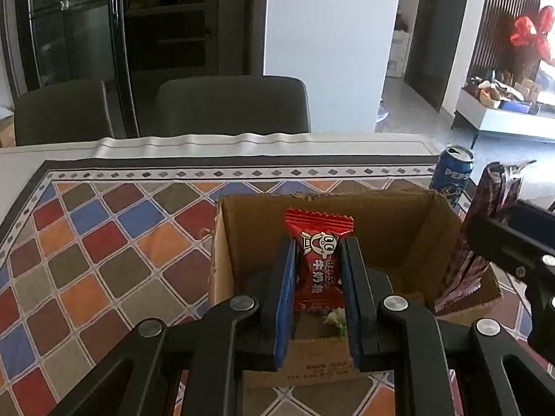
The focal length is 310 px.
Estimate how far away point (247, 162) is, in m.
0.589
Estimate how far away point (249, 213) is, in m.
0.291
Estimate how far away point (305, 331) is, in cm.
31.1
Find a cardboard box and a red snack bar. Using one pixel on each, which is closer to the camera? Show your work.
Cardboard box: at (408, 233), depth ≈ 35.0 cm
Red snack bar: at (317, 233), depth ≈ 12.0 cm
Compare the depths: 12.0 < 35.0
Closer: red snack bar
